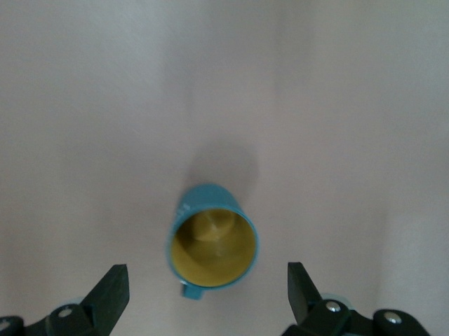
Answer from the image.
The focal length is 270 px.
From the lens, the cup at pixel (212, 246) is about 303 mm away.
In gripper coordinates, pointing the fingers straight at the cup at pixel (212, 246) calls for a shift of 3 mm left and 43 mm down.
